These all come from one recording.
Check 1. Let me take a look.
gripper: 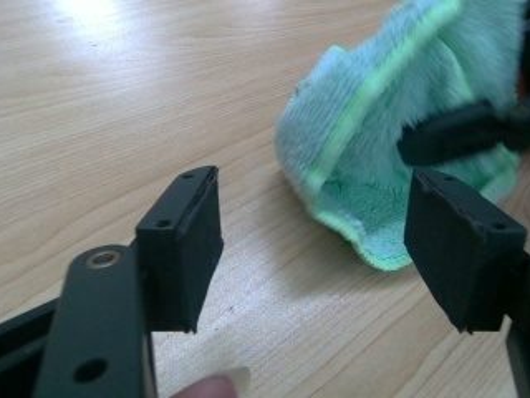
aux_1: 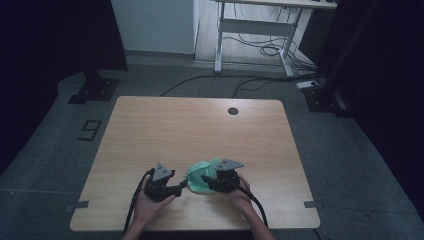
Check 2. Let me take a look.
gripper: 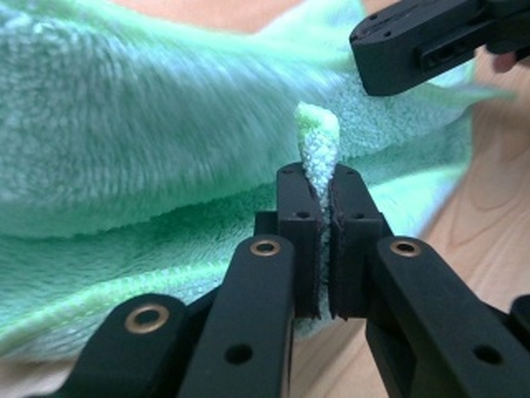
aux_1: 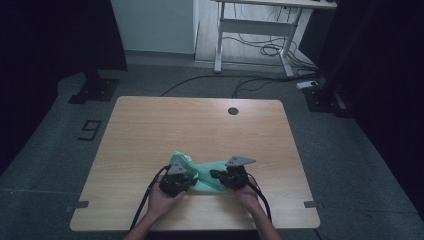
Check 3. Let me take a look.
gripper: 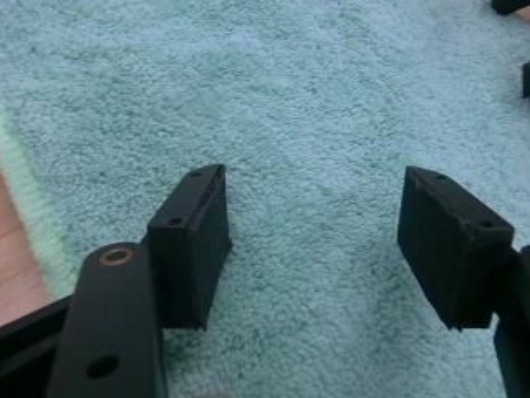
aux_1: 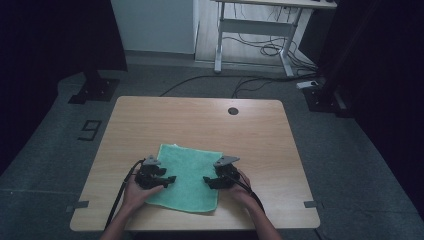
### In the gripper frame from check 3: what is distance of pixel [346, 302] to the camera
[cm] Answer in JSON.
{"value_cm": 9.5}

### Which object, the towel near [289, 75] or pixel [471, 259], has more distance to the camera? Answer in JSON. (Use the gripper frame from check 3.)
{"value": "towel near [289, 75]"}

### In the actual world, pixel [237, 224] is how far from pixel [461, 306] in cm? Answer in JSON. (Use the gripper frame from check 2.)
{"value_cm": 8.7}

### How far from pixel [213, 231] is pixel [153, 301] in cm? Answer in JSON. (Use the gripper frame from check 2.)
{"value_cm": 6.9}

